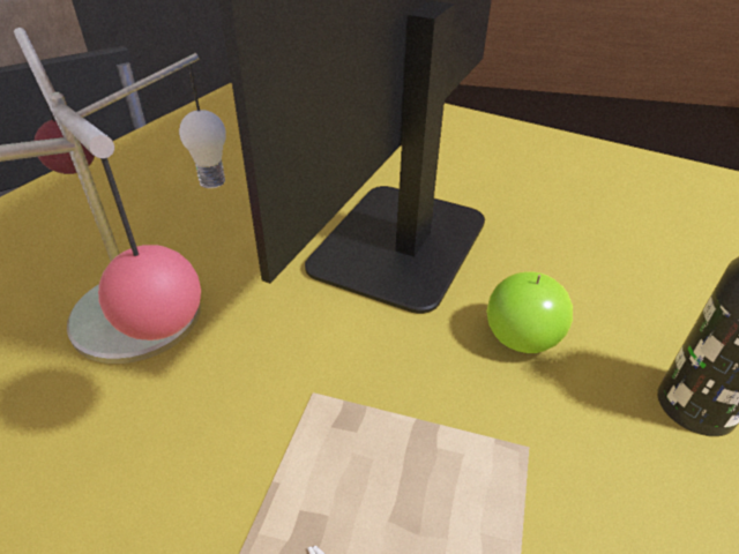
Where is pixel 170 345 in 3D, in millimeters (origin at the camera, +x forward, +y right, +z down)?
(553, -201, 69)

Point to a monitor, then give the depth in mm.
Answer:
(342, 126), 442 mm

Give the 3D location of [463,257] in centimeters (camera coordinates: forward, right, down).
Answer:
(66.3, 11.4, -2.3)

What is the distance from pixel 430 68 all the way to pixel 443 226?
23.9cm

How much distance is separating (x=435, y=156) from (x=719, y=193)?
473 millimetres

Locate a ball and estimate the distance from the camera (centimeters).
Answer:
[149,292], 35.2 centimeters

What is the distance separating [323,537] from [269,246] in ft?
0.733

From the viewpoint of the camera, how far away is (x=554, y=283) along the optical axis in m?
0.533

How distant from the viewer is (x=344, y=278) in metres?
0.629

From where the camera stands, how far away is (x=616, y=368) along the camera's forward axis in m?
0.547

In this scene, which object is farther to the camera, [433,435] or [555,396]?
[555,396]

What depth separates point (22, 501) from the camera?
434 mm

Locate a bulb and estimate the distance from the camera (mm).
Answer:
[204, 146], 502 mm

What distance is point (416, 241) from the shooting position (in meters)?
0.649

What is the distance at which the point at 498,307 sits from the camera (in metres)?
0.532

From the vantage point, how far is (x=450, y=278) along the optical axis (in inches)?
24.90

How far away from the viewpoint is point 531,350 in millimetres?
531

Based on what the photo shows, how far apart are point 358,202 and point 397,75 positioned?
255 millimetres
